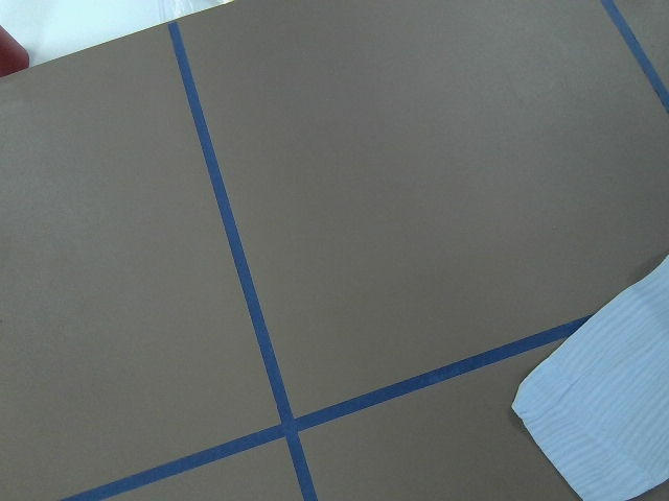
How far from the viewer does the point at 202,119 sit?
449 mm

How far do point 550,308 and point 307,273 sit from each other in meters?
0.198

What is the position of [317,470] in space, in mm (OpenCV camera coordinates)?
(-14, 165, 370)

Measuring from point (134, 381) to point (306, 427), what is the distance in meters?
0.145

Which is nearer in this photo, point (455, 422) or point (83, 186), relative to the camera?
point (455, 422)

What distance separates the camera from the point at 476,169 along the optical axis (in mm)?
421

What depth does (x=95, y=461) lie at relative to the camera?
1.244ft

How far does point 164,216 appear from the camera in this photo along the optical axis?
42.7 centimetres

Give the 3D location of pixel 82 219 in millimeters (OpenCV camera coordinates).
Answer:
(-224, -30, 431)

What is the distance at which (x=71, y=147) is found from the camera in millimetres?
449

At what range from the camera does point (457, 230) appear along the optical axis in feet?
1.342

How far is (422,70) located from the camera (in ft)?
1.470

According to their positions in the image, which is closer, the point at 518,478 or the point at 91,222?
the point at 518,478

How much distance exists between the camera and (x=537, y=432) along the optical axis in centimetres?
36.5

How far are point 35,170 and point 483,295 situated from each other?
0.414 m

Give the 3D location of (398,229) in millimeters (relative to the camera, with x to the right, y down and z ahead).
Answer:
(54, -21, 412)

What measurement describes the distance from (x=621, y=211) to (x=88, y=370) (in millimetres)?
460

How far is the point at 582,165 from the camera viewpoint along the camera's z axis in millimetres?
417

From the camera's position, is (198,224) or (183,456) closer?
(183,456)

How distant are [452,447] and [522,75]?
32.8cm

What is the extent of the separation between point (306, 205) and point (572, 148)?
9.26 inches
